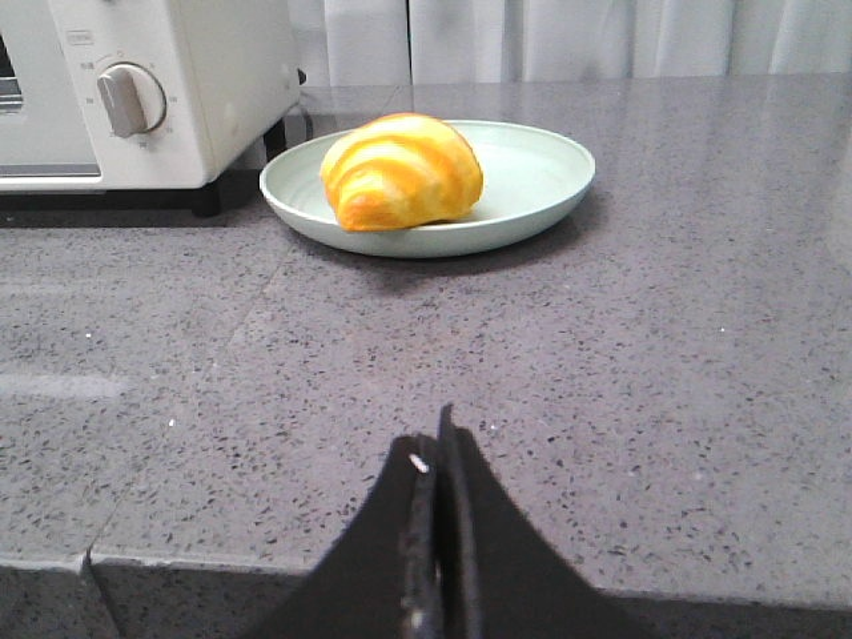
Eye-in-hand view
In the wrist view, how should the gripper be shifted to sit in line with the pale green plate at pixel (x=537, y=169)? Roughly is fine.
0.07 m to the right, 0.00 m up
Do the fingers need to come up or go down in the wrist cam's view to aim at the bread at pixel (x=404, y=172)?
up
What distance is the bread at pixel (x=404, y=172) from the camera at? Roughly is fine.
approximately 0.30 m
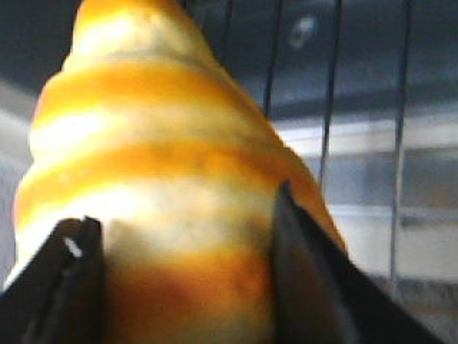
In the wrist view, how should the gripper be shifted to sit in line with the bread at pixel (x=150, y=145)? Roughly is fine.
0.01 m to the left, 0.02 m up
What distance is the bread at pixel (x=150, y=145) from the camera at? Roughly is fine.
approximately 0.11 m
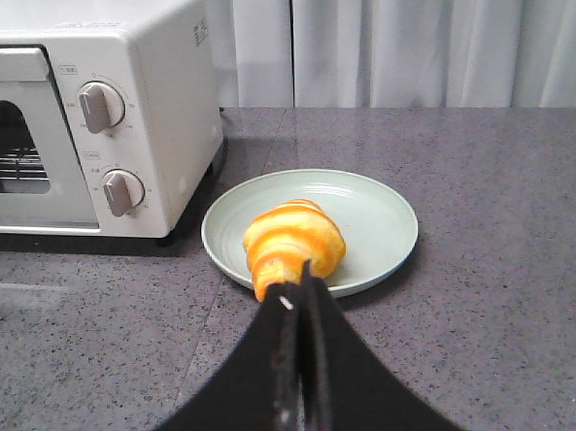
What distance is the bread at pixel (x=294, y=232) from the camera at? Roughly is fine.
approximately 0.36 m
